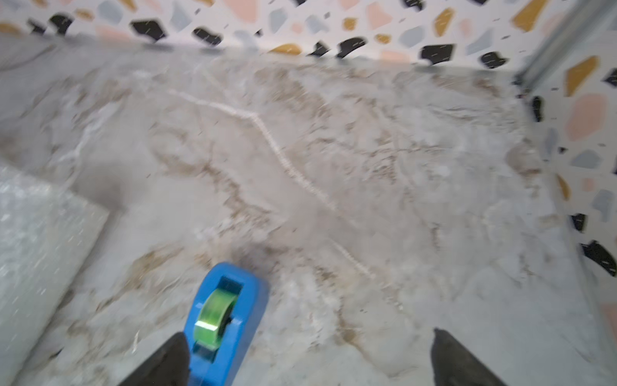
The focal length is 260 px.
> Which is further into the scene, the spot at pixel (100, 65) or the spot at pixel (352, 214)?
The spot at pixel (100, 65)
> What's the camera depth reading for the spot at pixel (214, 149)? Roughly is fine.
14 inches
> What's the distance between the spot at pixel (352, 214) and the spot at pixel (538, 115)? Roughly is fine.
15 inches
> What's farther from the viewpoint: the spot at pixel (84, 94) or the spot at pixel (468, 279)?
The spot at pixel (84, 94)
